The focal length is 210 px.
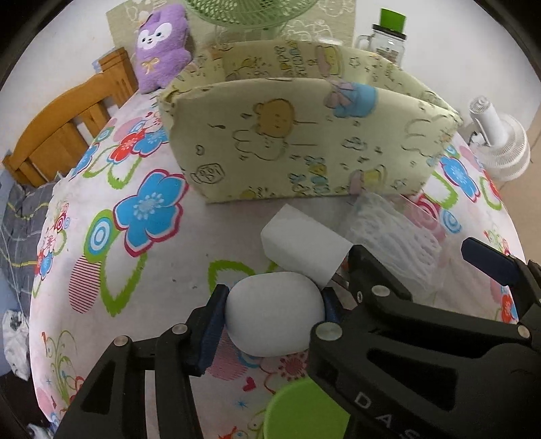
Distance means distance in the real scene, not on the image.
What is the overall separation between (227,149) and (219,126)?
1.8 centimetres

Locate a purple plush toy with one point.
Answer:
[162,47]

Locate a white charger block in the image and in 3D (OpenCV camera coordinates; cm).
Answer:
(304, 243), at (1.6, 0.4, 10.8)

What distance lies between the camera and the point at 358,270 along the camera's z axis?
0.09m

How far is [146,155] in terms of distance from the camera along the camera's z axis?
20.6cm

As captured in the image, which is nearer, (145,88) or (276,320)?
(276,320)

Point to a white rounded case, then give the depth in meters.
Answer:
[274,324], 0.098 meters

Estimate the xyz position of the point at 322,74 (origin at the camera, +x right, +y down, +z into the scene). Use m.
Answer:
(0.056, -0.185, 0.181)

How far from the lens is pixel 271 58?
164mm

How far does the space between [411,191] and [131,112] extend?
18.35 inches

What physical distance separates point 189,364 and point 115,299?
4.74 inches

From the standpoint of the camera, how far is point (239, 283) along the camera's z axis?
112mm

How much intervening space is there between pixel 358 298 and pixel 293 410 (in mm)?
82

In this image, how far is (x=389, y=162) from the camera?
0.12 m

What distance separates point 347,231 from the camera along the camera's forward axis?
0.15m

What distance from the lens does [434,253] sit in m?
0.13

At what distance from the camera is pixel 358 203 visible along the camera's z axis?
156mm

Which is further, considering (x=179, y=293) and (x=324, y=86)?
(x=179, y=293)

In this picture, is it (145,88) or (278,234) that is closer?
(278,234)

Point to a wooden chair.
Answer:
(61, 134)

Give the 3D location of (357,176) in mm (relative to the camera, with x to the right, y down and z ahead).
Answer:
(61, -43, 138)
